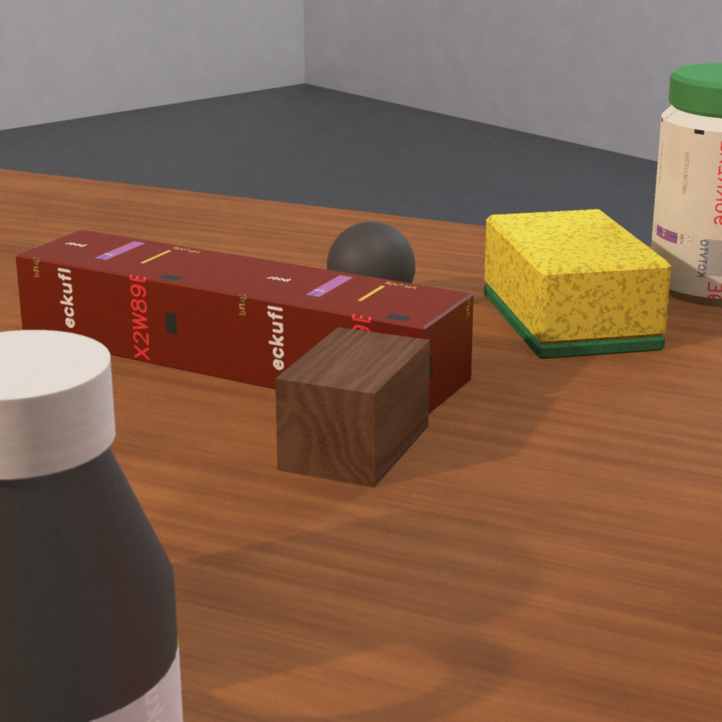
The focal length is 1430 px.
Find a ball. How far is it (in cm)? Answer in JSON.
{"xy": [372, 253], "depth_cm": 61.9}
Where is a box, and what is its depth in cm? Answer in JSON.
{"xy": [229, 308], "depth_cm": 55.3}
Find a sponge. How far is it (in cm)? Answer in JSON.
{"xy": [576, 284], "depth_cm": 57.6}
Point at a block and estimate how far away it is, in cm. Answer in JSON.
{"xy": [352, 406], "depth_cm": 46.9}
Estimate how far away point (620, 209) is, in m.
3.14
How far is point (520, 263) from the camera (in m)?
0.60
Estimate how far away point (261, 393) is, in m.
0.55
